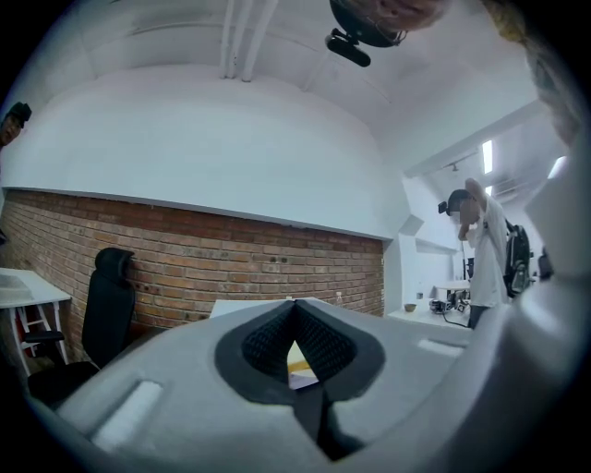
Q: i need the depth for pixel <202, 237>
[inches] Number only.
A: 27.6
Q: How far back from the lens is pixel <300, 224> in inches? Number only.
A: 34.4
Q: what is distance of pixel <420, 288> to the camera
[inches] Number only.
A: 45.8
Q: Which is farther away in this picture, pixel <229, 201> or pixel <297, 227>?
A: pixel <297, 227>
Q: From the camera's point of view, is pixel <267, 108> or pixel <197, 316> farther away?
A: pixel <267, 108>
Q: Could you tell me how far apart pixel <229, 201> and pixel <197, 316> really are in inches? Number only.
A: 25.5
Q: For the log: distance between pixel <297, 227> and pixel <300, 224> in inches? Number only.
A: 3.6
